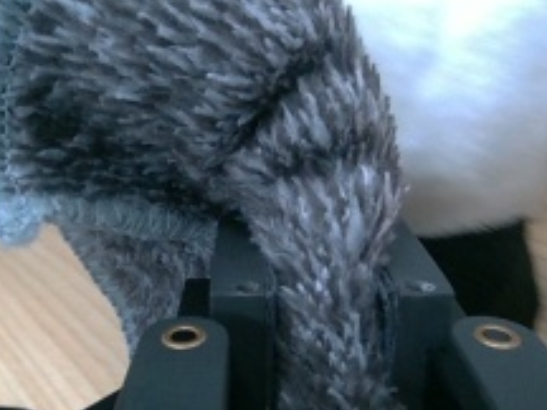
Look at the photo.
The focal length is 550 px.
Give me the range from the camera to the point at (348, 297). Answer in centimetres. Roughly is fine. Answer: 8 centimetres
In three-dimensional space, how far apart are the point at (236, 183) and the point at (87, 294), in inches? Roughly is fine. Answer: 6 inches
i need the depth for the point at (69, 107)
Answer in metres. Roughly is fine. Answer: 0.09 metres
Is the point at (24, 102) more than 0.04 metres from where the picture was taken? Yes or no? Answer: Yes
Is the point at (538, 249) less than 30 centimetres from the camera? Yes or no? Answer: Yes
